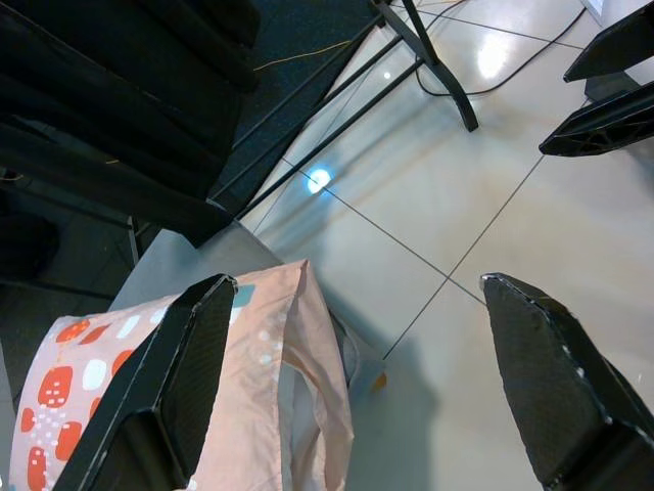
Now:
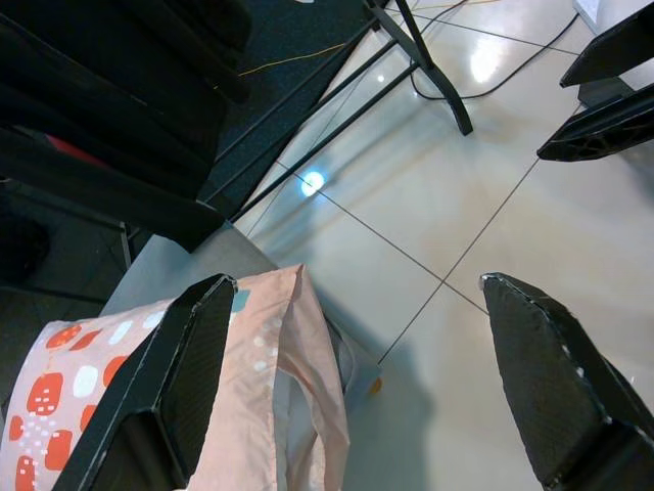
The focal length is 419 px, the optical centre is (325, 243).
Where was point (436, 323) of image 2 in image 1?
[441, 319]
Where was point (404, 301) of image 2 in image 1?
[409, 297]
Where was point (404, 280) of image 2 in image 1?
[409, 276]
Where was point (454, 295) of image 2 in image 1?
[459, 291]
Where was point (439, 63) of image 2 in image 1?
[445, 59]
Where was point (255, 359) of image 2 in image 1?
[261, 353]
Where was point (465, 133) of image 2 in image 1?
[470, 129]
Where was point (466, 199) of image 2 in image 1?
[471, 196]
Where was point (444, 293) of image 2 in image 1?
[449, 289]
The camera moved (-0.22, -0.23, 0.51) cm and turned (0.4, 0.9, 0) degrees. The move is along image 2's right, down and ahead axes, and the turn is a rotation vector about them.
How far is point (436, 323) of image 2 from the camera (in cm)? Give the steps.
Match in image 1: (441, 319)
Lens distortion: small
Without the rotation = (441, 319) rotated by (-0.4, -0.9, 0) degrees = (434, 322)
Disparity in x = 434 - 436 = -2 px, too small to triangulate
Depth: about 83.7 cm
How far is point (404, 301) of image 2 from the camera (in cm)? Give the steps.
Match in image 1: (409, 297)
Lens distortion: small
Without the rotation = (409, 297) rotated by (-0.4, -0.9, 0) degrees = (402, 300)
Disparity in x = 402 - 404 = -2 px, too small to triangulate
Depth: about 86.2 cm
